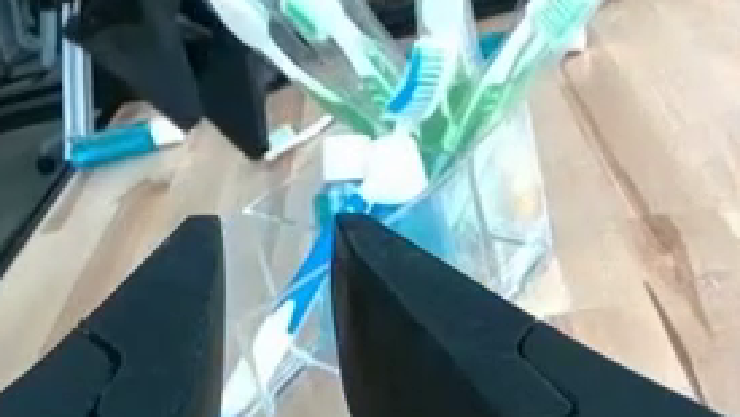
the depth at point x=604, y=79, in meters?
approx. 0.595 meters

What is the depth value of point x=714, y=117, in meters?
approx. 0.518 meters

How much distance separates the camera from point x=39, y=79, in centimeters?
approx. 84.0 centimeters

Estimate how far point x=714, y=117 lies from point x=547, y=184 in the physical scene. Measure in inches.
approx. 4.0 inches

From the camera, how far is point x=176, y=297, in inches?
approx. 3.2 inches

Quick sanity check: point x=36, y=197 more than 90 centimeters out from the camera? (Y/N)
N

